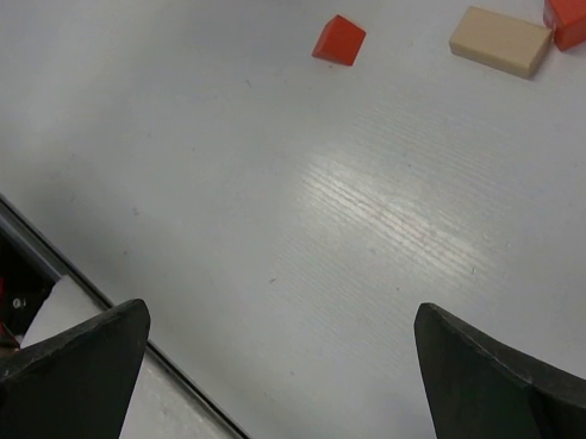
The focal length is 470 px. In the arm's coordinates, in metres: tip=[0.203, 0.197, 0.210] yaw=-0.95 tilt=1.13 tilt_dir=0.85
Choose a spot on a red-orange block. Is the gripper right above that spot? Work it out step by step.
Red-orange block: at (579, 6)
Where the gripper would land: (412, 331)
Error right in the picture: about 0.116 m
Error up in the picture: about 0.186 m
Picture right, in the arm's axes = (cos(yaw), sin(yaw)) = (cos(-0.95), sin(-0.95)) = (0.582, -0.813)
Picture up, in the arm's axes = (-sin(yaw), cos(yaw)) = (0.813, 0.582)
Move = error right * picture right + error up * picture up = 0.116 * (0.582, -0.813) + 0.186 * (0.813, 0.582) = (0.219, 0.014) m
Target = tip + move = (0.203, 0.197) + (0.219, 0.014) = (0.422, 0.211) m
Length of the move = sqrt(0.219^2 + 0.014^2) = 0.219 m
Lined up (within 0.02 m)? 0.219 >= 0.02, so no
